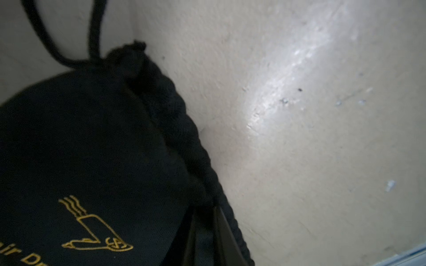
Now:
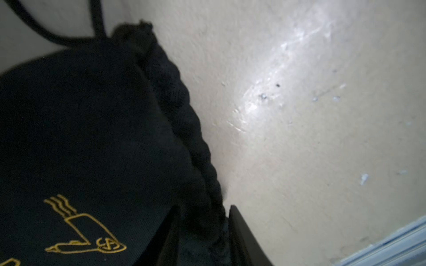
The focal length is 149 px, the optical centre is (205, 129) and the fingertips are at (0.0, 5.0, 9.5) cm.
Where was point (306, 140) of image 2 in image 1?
[328, 144]
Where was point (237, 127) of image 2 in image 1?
[257, 131]
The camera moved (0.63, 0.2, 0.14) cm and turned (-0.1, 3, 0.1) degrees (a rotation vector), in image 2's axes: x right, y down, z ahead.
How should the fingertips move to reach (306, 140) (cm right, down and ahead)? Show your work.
Match in image 1: (328, 144)
Lens distortion: small
Without the rotation = (328, 144) rotated by (0.1, -3, -0.1) degrees = (315, 143)
Disparity in x = 315 − 306 = 9 px, too small to triangulate
Depth by eye ≈ 8.7 cm
Right of the camera = (x − centre x) × depth ÷ focal length = (306 − 205) × 8.7 ÷ 149 = 5.9 cm
Down from the camera = (y − centre y) × depth ÷ focal length = (140 − 129) × 8.7 ÷ 149 = 0.6 cm
Offset = (right, down, depth) − fingertips = (5.9, 0.6, 8.7) − (0.0, 5.0, 9.5) = (5.9, -4.4, -0.8) cm
Would the fingertips close on that exact spot? no
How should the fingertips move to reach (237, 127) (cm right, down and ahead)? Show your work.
Match in image 1: (257, 131)
Lens distortion: small
Without the rotation = (257, 131) rotated by (0.1, -3, -0.1) degrees = (248, 131)
Disparity in x = 248 − 237 = 11 px
Pixels from centre = 248 − 205 = 43 px
Depth = (focal length × move right − pixels from centre × move ahead) ÷ disparity = (149 × 0.63 − 43 × 0.14) ÷ 11 = (93.87 − 6.02) ÷ 11 = 87.85 ÷ 11 = 8.0 cm
Right of the camera = (x − centre x) × depth ÷ focal length = (237 − 205) × 8.0 ÷ 149 = 1.7 cm
Down from the camera = (y − centre y) × depth ÷ focal length = (127 − 129) × 8.0 ÷ 149 = -0.1 cm
Offset = (right, down, depth) − fingertips = (1.7, -0.1, 8.0) − (0.0, 5.0, 9.5) = (1.7, -5.1, -1.5) cm
Would the fingertips close on that exact spot? no
